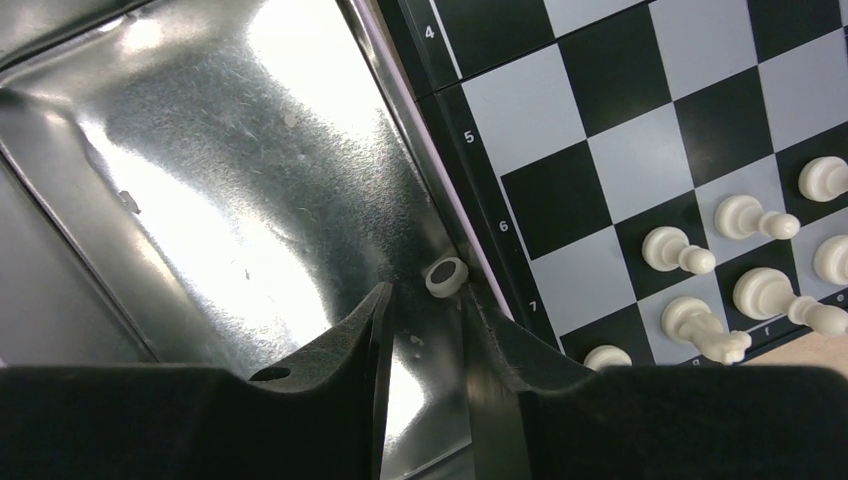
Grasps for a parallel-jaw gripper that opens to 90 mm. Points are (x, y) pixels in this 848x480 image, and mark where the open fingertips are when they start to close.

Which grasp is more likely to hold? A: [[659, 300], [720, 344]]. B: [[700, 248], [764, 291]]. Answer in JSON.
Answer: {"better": "A", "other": "misses"}

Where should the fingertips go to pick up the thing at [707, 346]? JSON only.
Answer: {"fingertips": [[640, 383], [738, 260]]}

